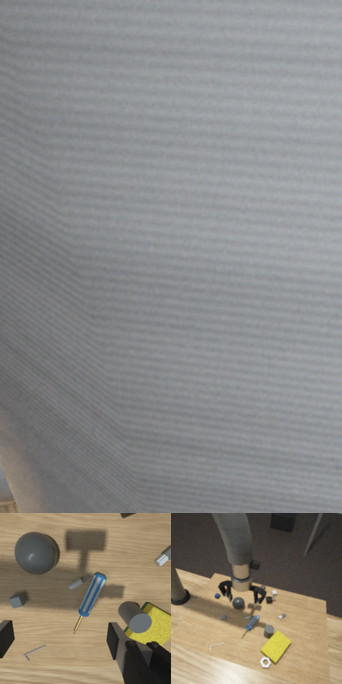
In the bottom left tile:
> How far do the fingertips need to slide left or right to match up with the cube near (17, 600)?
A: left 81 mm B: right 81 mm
A
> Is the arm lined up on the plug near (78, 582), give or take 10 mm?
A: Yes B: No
B
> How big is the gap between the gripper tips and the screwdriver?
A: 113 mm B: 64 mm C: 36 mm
A
